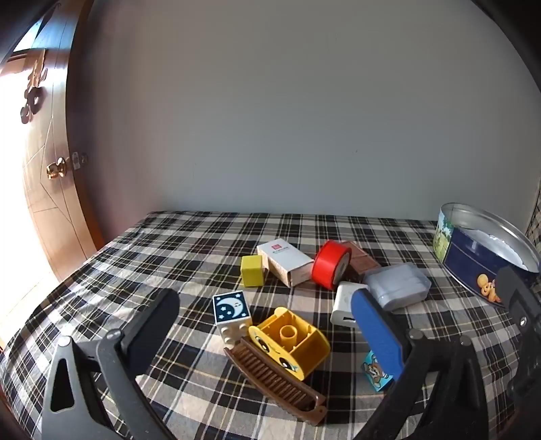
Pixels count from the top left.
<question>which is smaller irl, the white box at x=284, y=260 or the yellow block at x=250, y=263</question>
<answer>the yellow block</answer>
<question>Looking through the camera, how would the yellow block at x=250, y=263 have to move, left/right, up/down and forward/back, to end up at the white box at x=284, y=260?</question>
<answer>right by 4.0 centimetres, then up by 0.4 centimetres, then back by 0.0 centimetres</answer>
